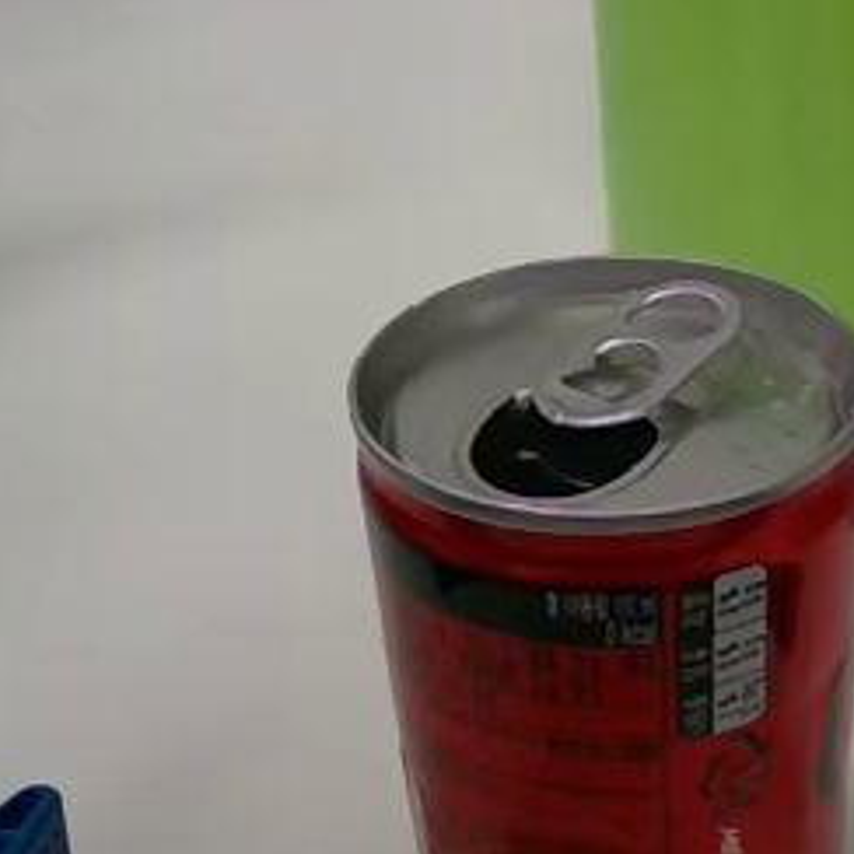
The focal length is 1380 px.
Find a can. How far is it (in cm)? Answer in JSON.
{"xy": [617, 579], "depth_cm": 11.8}
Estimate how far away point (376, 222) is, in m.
0.441
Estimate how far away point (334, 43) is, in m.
0.626
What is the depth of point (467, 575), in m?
0.123
